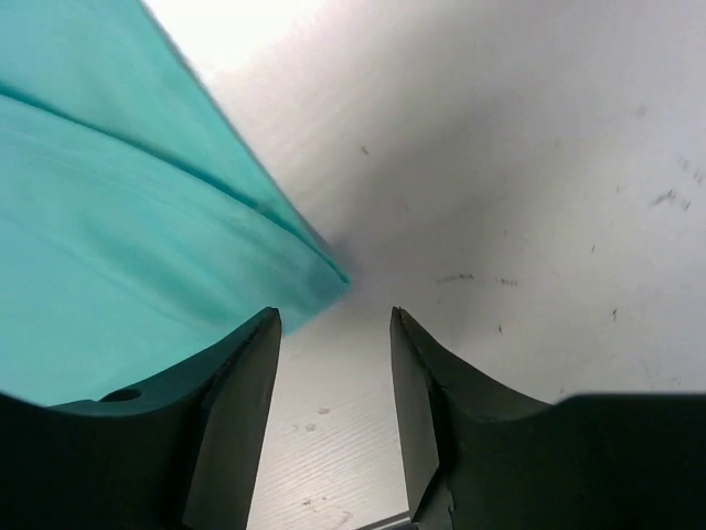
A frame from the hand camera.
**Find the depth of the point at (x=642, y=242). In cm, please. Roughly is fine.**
~18 cm

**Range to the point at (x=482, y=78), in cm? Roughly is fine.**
~15 cm

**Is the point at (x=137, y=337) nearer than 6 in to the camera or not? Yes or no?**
No

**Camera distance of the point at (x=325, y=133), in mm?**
~155 mm

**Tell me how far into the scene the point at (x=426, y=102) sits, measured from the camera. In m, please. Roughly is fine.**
~0.15 m

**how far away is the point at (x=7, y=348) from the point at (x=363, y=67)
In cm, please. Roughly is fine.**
~21 cm

